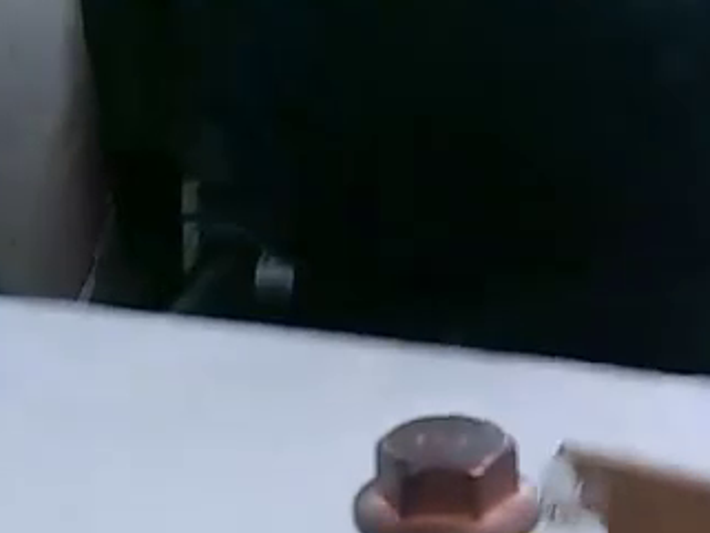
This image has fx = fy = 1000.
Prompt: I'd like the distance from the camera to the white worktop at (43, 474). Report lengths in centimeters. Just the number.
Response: 35.7

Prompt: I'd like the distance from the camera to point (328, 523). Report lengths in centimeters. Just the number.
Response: 34.4

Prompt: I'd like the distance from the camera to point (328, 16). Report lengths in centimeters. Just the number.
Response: 56.0

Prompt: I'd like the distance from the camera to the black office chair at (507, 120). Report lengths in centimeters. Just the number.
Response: 56.6

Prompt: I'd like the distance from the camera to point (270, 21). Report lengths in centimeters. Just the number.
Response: 58.7

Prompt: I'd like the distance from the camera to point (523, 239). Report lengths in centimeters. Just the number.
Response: 61.4

